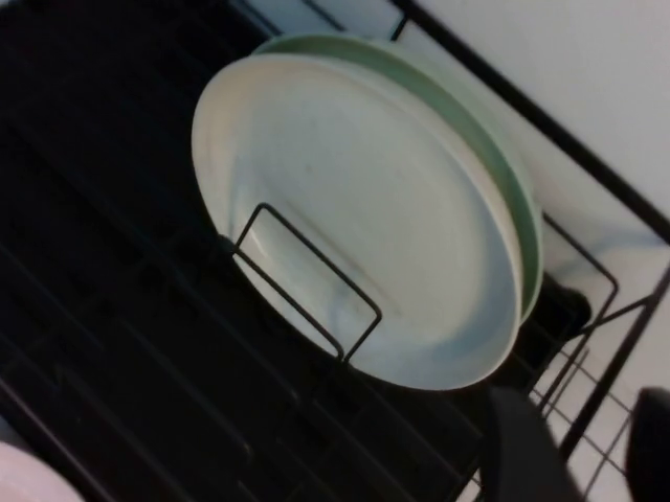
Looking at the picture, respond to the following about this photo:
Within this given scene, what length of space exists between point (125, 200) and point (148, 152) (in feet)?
0.138

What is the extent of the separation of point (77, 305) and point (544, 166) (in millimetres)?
315

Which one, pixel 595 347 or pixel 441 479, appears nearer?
pixel 441 479

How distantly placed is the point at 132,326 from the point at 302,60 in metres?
0.191

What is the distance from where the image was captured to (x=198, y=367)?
1.263 ft

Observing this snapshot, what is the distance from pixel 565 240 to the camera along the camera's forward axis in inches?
18.10

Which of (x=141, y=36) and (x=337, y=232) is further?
(x=141, y=36)

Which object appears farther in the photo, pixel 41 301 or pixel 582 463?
pixel 582 463

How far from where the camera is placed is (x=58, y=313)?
0.366 meters

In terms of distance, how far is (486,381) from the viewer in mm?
441

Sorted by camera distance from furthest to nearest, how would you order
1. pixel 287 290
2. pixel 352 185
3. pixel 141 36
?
pixel 141 36, pixel 287 290, pixel 352 185

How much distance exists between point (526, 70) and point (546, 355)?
19.8 centimetres

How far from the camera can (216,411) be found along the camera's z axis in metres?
0.370

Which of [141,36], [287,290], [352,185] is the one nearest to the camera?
[352,185]

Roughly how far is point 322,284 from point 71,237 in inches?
6.25

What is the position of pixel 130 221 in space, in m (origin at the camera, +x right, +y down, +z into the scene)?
(-0.128, -0.024, 0.412)

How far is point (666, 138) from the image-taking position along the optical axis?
36.7 cm

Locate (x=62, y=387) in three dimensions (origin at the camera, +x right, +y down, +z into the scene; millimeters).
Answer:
(-144, 71, 347)

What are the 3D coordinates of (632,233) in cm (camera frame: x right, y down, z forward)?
(20.2, -1.6, 42.0)

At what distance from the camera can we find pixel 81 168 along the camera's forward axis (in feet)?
1.371

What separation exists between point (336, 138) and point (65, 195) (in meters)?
0.189

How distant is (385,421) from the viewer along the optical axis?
0.413 metres

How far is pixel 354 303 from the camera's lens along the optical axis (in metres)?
0.392
